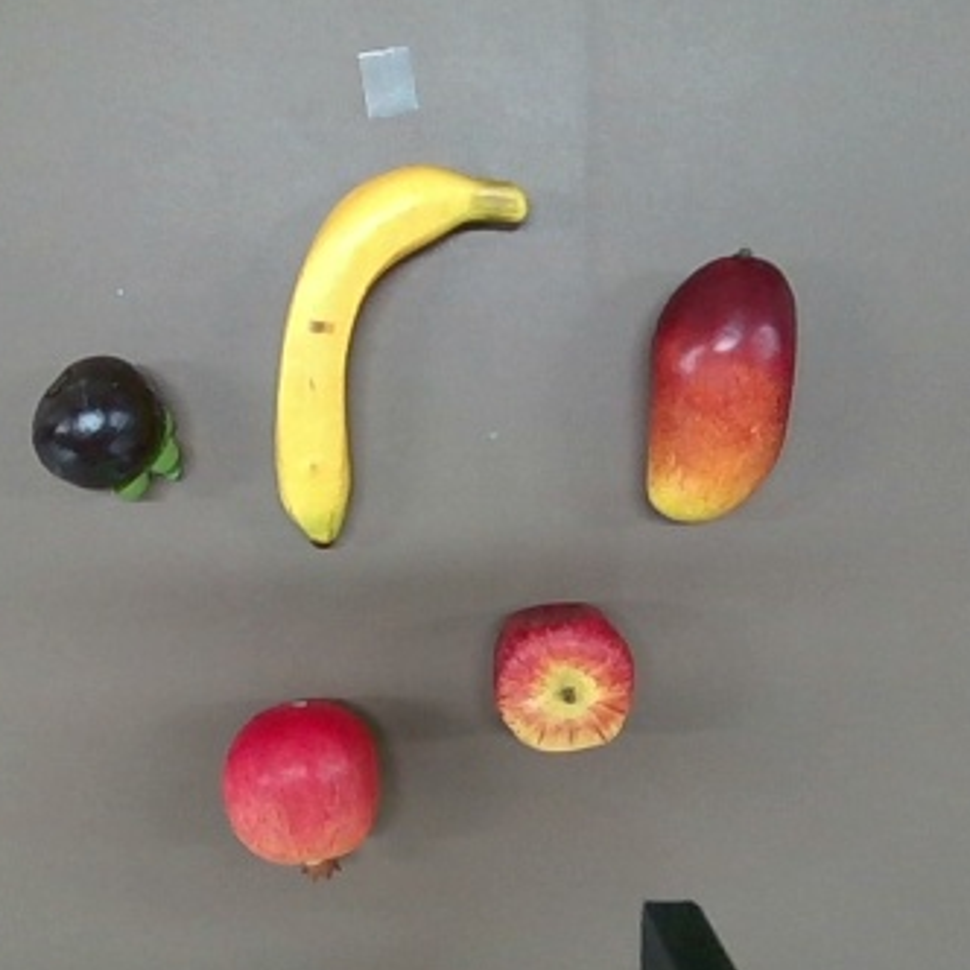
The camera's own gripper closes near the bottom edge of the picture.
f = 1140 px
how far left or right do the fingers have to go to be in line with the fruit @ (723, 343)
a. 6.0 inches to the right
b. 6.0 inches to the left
a.
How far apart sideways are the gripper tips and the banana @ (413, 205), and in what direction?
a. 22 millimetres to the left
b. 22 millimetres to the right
b.
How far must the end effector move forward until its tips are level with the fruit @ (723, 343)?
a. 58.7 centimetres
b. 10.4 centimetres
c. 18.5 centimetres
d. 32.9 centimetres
d.
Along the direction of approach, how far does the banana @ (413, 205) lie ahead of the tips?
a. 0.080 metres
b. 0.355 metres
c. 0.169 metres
b.
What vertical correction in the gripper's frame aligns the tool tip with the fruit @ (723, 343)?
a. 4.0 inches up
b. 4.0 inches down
a.
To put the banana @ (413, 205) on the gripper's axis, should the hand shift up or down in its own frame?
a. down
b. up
b.
